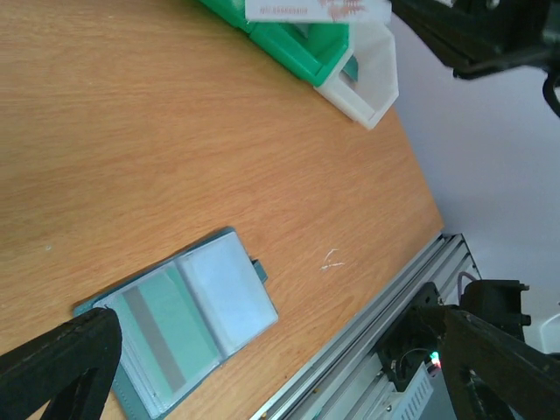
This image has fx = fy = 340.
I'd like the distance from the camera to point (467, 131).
65.5 centimetres.
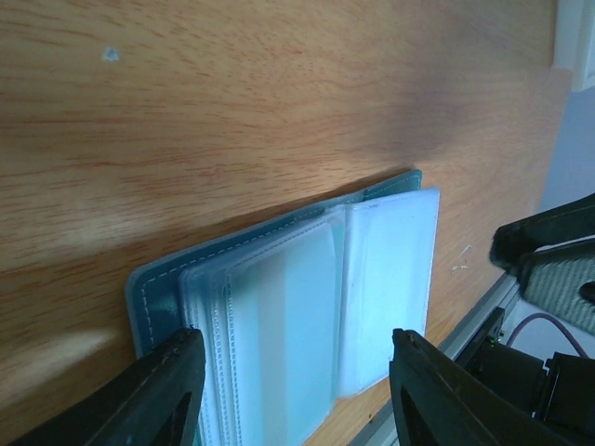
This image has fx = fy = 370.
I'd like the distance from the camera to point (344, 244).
14.4 centimetres.
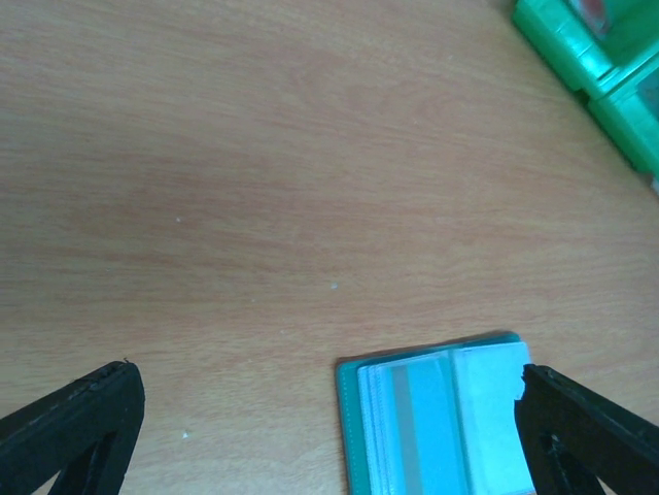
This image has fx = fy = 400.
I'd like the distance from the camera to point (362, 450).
23.1 centimetres.
